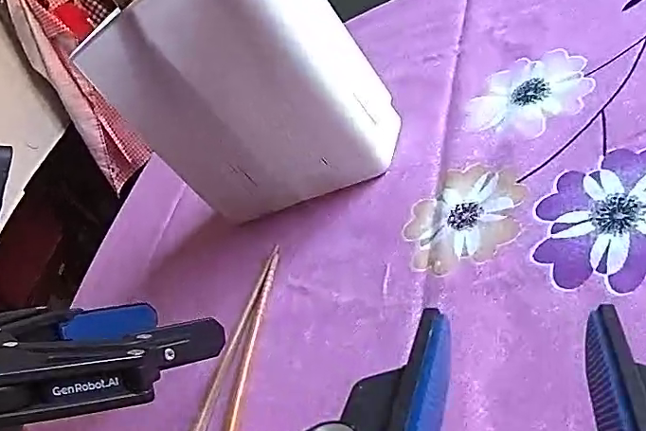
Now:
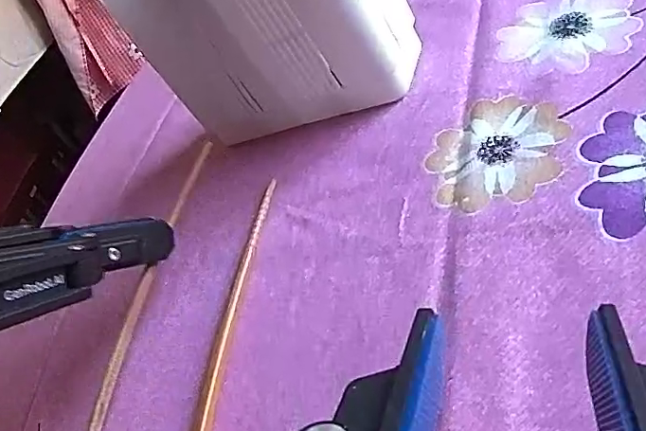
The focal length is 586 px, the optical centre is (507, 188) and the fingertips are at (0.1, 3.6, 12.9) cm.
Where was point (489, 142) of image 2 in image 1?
[457, 209]
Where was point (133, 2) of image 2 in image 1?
[134, 99]
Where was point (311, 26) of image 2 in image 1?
[294, 117]
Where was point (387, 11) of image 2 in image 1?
[363, 96]
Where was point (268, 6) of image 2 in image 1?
[255, 101]
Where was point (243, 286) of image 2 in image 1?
[253, 351]
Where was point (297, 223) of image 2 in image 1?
[297, 291]
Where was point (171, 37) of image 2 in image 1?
[173, 130]
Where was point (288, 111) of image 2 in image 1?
[285, 191]
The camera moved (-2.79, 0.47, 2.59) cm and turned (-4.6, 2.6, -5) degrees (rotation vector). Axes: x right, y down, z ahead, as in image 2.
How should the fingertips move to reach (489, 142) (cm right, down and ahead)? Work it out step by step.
Same point in image 1: (457, 209)
Lens distortion: small
Corrected for the turn = (457, 209) rotated by (4.6, -2.6, 5) degrees = (430, 156)
Disparity in x = 430 - 489 = -59 px
Pixels from centre = 430 - 507 = -77 px
Depth = (focal length * move right - pixels from centre * move ahead) / disparity = (586 * (-2.79) - (-77) * 2.59) / (-59) = (-1634.94 - (-199.43)) / (-59) = -1435.51 / (-59) = 24.3 cm
Right of the camera = (x - centre x) * depth / focal length = (489 - 507) * 24.3 / 586 = -0.7 cm
Down from the camera = (y - centre y) * depth / focal length = (142 - 188) * 24.3 / 586 = -1.9 cm
Offset = (right, down, depth) - fingertips = (-0.7, -1.9, 24.3) - (0.1, 3.6, 12.9) = (-0.8, -5.5, 11.4) cm
If I closed now, would that point be between the fingertips? no
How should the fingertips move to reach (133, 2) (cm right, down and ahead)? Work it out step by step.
Same point in image 1: (134, 99)
Lens distortion: too large to triangulate
Depth by eye ~ 23.9 cm
Right of the camera ~ -18.8 cm
Down from the camera ~ -9.3 cm
Offset = (right, down, depth) - fingertips = (-18.8, -9.3, 23.9) - (0.1, 3.6, 12.9) = (-18.9, -12.9, 11.0) cm
If I closed now, would that point be between the fingertips? no
